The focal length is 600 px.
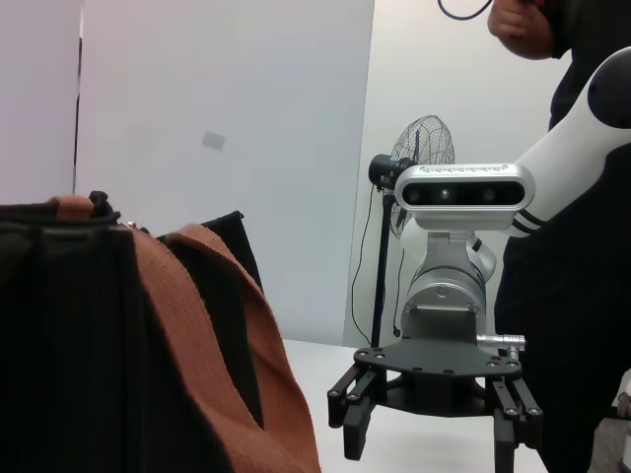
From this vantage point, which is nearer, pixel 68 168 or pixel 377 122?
pixel 68 168

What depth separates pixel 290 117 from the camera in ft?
2.661

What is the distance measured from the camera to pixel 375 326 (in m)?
2.804

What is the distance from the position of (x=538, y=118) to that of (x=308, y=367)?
2130 mm

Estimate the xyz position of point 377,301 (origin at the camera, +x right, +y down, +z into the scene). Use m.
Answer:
(0.316, 0.288, 2.778)

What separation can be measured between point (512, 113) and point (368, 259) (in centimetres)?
89.5

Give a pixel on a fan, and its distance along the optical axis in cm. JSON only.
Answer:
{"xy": [424, 148], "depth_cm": 249.4}

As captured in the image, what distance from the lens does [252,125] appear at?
818 mm

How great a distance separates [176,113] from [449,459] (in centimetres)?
56.6

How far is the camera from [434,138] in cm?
248.5

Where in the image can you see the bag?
[80,345]

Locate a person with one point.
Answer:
(582, 247)

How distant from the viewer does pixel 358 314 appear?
9.398 feet

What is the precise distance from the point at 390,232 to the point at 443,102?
0.655 metres

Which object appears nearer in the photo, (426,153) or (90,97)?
(90,97)

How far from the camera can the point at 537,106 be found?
250.7 centimetres

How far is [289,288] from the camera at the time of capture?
835 millimetres

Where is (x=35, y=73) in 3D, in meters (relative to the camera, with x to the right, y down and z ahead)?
(-0.338, -0.205, 0.749)

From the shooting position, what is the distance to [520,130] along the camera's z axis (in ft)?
8.173

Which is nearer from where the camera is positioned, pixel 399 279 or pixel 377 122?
pixel 377 122
